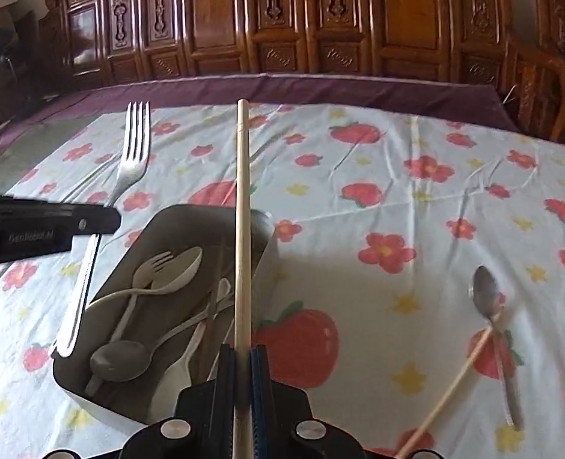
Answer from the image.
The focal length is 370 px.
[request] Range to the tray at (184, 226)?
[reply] Roughly 35.6cm.
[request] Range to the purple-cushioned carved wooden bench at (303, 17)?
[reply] Roughly 113.6cm.
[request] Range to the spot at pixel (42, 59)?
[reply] Roughly 153.7cm.
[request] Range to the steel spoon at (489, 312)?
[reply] Roughly 28.1cm.
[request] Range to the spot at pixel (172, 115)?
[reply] Roughly 70.2cm.
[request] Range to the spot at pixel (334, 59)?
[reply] Roughly 117.7cm.
